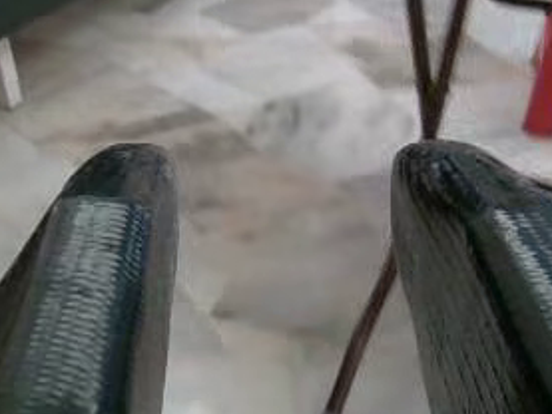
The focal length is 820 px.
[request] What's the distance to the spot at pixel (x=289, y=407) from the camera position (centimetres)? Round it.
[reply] roughly 105 centimetres
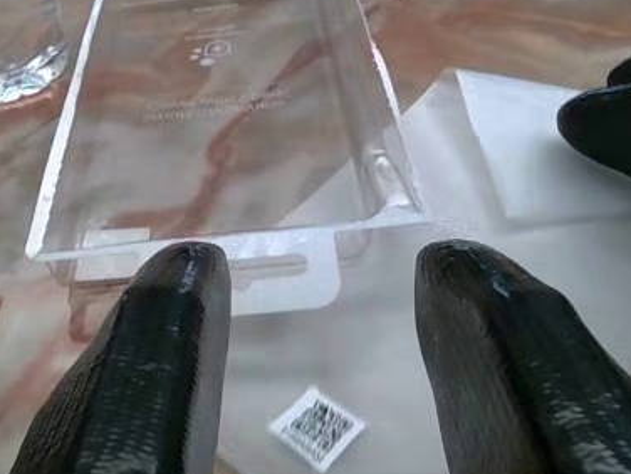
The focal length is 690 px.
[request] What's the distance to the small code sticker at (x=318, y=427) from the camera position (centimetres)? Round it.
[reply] roughly 15 centimetres
